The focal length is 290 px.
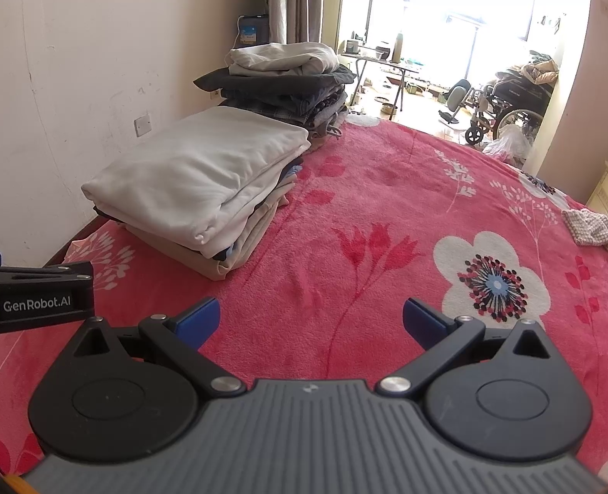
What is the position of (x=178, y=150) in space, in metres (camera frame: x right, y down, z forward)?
(-0.182, -0.137, 0.371)

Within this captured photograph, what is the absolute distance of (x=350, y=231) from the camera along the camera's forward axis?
436 mm

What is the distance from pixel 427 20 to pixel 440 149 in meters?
2.489

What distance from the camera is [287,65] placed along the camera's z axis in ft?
1.678

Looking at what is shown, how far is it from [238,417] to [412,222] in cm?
46.1

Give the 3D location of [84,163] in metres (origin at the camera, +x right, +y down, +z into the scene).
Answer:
(-0.909, -0.334, 0.898)

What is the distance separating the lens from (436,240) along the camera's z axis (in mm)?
434

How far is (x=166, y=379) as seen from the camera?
5.9 centimetres

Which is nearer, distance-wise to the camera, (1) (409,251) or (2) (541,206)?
(1) (409,251)

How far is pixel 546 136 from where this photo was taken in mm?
1023

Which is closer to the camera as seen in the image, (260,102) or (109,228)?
(109,228)

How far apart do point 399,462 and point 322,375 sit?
26.4 cm

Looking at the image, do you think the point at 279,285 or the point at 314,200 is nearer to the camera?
the point at 279,285

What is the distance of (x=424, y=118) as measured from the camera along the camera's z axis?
6.494ft

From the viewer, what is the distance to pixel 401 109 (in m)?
2.084

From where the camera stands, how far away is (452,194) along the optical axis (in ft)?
1.716

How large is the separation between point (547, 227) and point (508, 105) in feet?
4.769
